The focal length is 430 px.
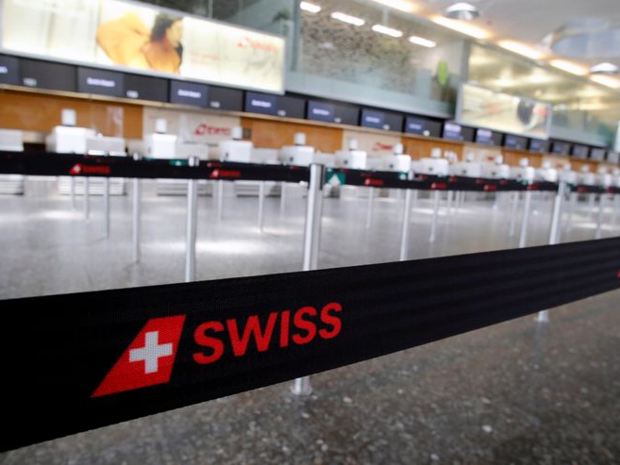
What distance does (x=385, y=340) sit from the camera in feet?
3.25

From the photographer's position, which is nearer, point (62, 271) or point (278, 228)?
point (62, 271)

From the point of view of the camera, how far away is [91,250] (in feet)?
10.6

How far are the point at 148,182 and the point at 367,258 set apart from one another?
19.3 ft

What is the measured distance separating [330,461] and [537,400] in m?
0.85

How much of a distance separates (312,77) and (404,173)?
24.0 ft

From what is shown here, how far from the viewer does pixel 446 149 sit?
13.1 meters

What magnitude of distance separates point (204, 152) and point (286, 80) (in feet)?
13.9

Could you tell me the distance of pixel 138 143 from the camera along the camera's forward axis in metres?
7.36

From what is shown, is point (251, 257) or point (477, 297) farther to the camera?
point (251, 257)

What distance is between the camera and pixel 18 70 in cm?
668

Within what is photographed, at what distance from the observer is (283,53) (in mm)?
8910

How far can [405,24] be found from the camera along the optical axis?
11.1 m

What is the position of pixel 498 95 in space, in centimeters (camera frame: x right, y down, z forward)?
(563, -409, 1303)

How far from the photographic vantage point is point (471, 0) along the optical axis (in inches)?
353

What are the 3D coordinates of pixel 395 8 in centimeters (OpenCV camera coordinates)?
(207, -540, 1052)

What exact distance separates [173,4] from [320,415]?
861 centimetres

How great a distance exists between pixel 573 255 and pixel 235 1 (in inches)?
358

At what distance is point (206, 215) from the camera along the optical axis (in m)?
5.79

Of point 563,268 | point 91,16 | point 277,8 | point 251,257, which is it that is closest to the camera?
point 563,268

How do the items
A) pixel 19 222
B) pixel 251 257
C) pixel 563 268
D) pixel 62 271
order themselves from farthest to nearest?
pixel 19 222, pixel 251 257, pixel 62 271, pixel 563 268

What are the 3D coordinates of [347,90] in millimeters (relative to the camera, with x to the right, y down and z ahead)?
(883, -3338, 10195)

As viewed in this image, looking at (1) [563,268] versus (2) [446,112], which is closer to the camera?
(1) [563,268]
